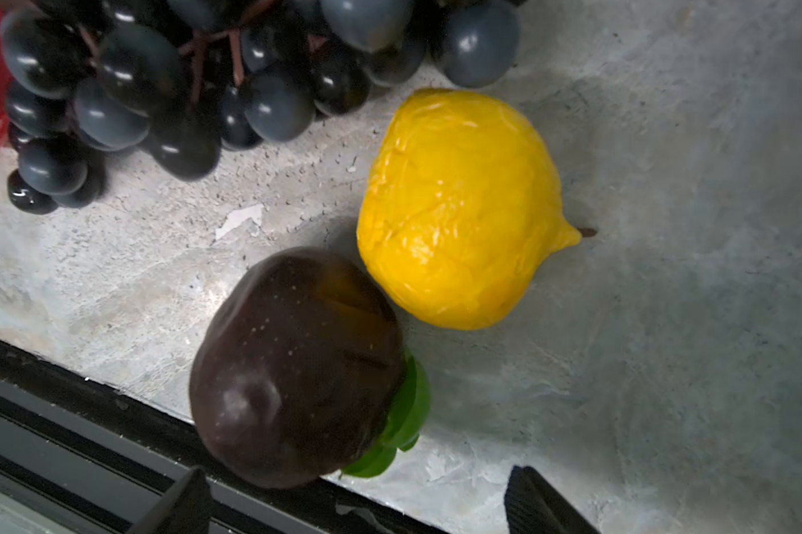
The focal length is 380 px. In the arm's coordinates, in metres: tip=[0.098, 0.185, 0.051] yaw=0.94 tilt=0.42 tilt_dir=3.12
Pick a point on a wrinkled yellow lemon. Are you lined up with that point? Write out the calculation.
Wrinkled yellow lemon: pixel (461, 224)
Where the gripper would land: (365, 457)
Gap right in the picture ≈ 0.024 m
Gap up in the picture ≈ 0.061 m
Picture right, in the arm's axes = (cos(yaw), sin(yaw)) = (cos(0.94), sin(0.94)) = (0.590, 0.808)
Picture up, in the arm's axes = (-sin(yaw), cos(yaw)) = (-0.808, 0.590)
Move = gap right × picture right + gap up × picture up = 0.024 × (0.590, 0.808) + 0.061 × (-0.808, 0.590) = (-0.035, 0.055) m
New position = tip + move = (0.098, 0.185) + (-0.035, 0.055) = (0.063, 0.240) m
Length of the move = √((-0.035)² + 0.055²) = 0.065 m
Lined up (within 0.02 m)? 0.065 ≥ 0.02, so no
